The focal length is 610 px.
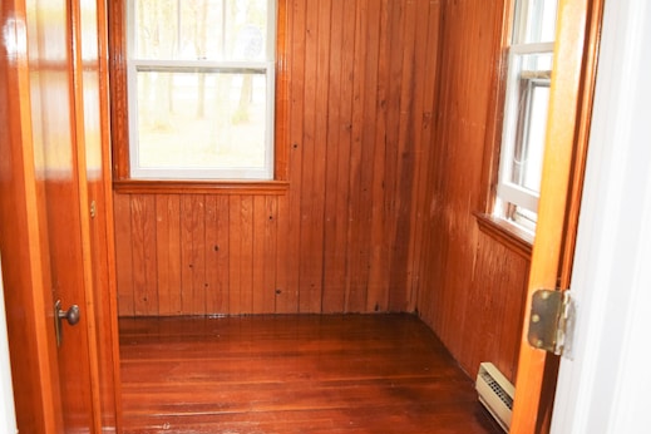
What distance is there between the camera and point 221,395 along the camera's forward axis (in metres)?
2.91

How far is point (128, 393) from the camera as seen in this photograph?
2893 mm

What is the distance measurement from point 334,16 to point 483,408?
231cm

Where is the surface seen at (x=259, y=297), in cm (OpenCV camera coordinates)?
(-43, 52, 392)

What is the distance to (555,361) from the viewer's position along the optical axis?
102 centimetres

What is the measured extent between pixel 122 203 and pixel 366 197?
1.52m

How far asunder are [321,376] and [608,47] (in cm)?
257

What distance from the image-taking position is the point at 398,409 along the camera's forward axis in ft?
9.40

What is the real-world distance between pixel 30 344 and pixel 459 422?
88.7 inches

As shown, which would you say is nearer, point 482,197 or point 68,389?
point 68,389

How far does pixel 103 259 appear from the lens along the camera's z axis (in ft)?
6.71

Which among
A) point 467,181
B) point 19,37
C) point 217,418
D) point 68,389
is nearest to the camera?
point 19,37

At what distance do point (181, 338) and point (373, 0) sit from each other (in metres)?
2.29

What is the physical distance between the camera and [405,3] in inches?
145

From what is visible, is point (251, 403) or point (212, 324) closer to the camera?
point (251, 403)

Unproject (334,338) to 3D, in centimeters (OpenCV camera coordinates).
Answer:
(5, 73, 366)

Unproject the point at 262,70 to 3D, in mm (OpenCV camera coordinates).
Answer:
(-376, -874, 3665)

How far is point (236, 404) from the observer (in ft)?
9.31

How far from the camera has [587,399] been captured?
3.00ft

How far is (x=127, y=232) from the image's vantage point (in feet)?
12.2

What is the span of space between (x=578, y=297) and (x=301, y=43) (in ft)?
9.79

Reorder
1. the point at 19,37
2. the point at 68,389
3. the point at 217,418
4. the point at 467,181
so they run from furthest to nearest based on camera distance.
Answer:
1. the point at 467,181
2. the point at 217,418
3. the point at 68,389
4. the point at 19,37
